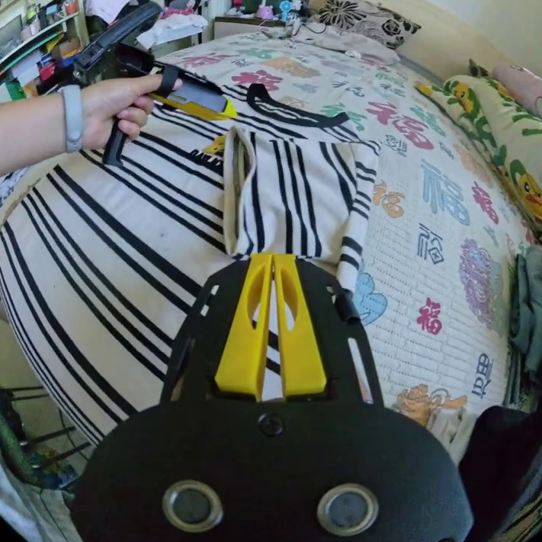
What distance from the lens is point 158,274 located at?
0.20 meters

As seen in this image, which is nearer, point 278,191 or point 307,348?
point 307,348

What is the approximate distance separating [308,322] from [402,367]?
19.2cm

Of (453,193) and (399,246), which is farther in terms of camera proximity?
(453,193)

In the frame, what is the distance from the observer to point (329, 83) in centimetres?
42.5

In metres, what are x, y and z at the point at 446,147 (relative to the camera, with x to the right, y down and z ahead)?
(0.477, -0.329, 0.401)

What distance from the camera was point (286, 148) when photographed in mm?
269

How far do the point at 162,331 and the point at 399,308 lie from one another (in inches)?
9.83

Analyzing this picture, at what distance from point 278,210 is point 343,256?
8.6cm

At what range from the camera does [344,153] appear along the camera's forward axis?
0.28m

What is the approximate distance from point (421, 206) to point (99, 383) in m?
0.48

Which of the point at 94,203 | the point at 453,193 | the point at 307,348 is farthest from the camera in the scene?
the point at 453,193

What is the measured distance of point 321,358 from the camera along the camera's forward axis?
0.07 meters

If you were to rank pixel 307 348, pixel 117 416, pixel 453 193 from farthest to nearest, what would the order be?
pixel 453 193
pixel 117 416
pixel 307 348

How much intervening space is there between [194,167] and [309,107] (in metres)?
0.28

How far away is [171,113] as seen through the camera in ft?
0.98

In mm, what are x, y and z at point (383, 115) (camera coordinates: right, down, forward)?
(268, -369, 387)

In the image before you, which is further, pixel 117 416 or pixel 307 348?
pixel 117 416

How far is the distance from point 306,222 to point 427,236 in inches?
7.51

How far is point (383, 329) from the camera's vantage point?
206 mm

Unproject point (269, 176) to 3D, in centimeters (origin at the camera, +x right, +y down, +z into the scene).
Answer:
(-0.2, -11.6, 24.8)

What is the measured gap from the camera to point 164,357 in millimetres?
174

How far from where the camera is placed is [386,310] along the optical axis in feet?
0.70
